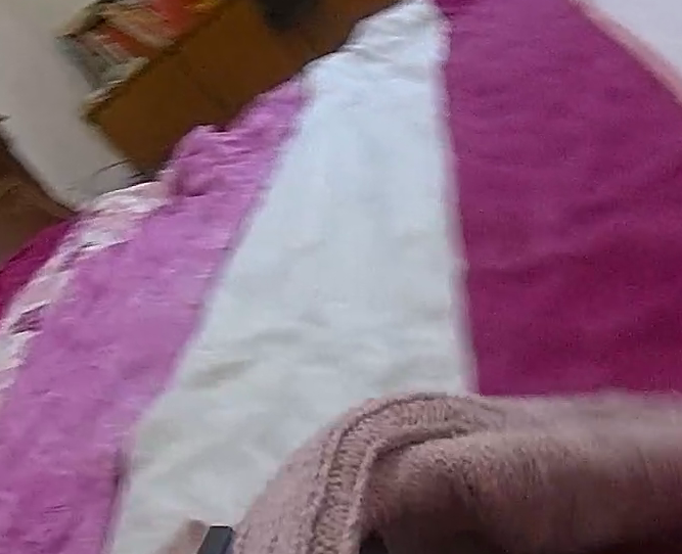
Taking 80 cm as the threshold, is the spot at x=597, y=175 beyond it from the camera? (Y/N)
N
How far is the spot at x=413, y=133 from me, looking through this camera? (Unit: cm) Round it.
75 cm
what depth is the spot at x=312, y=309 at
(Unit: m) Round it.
0.57 m
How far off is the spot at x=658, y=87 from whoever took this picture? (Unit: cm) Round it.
48 cm
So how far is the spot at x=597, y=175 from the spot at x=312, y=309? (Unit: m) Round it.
0.23 m
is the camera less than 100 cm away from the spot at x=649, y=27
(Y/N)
Y
